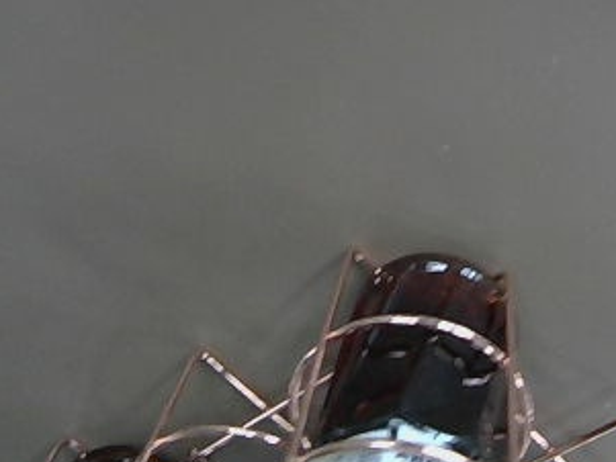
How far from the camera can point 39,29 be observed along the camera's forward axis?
1.116 feet

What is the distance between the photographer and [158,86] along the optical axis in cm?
34.6

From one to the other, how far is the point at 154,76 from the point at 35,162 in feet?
0.21

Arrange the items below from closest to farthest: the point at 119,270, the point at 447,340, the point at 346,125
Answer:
1. the point at 447,340
2. the point at 346,125
3. the point at 119,270

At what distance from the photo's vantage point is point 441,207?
14.10 inches

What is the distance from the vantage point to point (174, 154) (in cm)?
36.2

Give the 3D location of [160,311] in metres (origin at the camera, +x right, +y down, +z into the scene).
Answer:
(-0.061, 0.033, 0.409)

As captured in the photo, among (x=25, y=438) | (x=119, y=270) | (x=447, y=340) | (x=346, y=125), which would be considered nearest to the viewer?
(x=447, y=340)

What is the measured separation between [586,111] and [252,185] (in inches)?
5.04

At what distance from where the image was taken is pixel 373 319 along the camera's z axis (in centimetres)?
32.3

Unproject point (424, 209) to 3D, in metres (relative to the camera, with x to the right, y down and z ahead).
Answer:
(0.044, -0.008, 0.360)

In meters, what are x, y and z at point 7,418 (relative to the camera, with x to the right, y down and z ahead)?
(-0.135, 0.084, 0.460)

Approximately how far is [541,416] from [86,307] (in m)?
0.20

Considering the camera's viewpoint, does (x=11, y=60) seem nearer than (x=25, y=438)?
Yes

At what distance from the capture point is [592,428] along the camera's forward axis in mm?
413

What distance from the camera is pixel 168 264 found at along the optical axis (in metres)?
0.39

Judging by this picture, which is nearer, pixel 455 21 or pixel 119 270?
pixel 455 21

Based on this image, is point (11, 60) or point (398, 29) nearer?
point (398, 29)

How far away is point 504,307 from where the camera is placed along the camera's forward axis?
0.36 metres

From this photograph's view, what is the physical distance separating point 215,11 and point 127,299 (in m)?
0.14

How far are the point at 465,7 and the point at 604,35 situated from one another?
0.159 ft

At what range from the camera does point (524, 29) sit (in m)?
0.31

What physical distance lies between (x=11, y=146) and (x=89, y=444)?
159 mm
